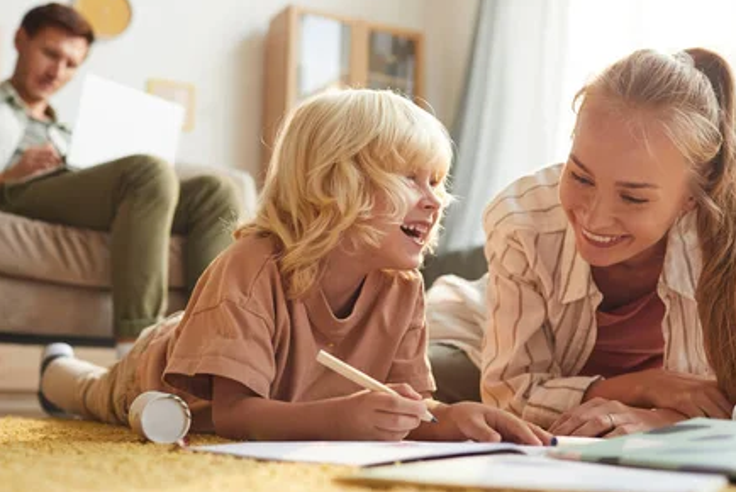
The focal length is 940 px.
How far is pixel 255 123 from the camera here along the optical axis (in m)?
3.71

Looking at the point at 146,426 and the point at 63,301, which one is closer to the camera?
the point at 146,426

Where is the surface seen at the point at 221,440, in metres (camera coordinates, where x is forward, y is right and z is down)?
(1.05, -0.16, 0.22)

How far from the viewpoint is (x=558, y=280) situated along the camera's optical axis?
4.15 ft

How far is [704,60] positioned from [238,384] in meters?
0.73

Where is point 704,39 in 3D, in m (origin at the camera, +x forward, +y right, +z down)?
(2.74, 0.99, -0.60)

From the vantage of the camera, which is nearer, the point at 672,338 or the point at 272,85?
the point at 672,338

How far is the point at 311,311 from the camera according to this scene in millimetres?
1120

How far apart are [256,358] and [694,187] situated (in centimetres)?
58

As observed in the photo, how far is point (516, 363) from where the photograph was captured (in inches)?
48.0

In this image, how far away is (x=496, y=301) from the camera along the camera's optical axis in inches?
49.9

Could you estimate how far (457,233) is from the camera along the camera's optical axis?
354 centimetres

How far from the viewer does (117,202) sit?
2.12 m

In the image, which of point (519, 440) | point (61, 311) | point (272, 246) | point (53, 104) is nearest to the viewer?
point (519, 440)

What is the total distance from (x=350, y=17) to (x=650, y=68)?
8.88ft

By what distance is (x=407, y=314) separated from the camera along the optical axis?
46.8 inches

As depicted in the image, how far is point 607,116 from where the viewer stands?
1.13 m

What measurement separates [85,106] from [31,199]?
0.27m

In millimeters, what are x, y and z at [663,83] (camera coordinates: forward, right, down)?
(1142, 361, -198)

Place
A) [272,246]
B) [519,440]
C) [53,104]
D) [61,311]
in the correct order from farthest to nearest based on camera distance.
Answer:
1. [53,104]
2. [61,311]
3. [272,246]
4. [519,440]

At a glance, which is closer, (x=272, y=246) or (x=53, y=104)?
(x=272, y=246)

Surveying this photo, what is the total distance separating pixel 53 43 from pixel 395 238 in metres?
1.73

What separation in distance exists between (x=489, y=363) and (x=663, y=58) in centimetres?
45
